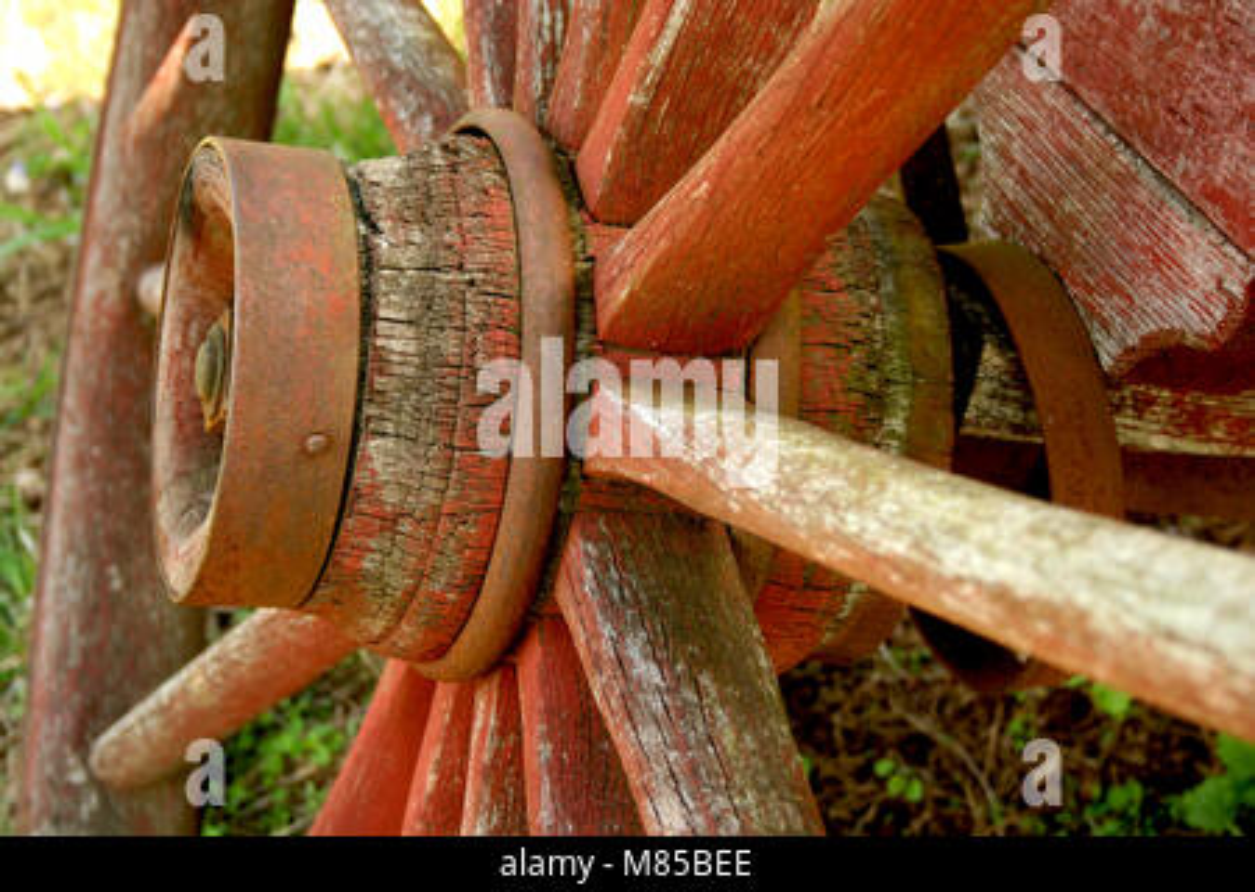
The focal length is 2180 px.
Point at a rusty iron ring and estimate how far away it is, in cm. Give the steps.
Position in the image: (539, 327)
Endpoints: (489, 667), (539, 137)
Size in pixels = sqrt((539 - 489)^2 + (667 - 137)^2) = 532 px
Physical size: about 22.5 cm
Distance = focal length * physical size / size in pixels = 2180 * 22.5 / 532 = 92.2 cm
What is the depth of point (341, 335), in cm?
89.4
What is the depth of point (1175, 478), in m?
1.123
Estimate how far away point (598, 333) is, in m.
0.907
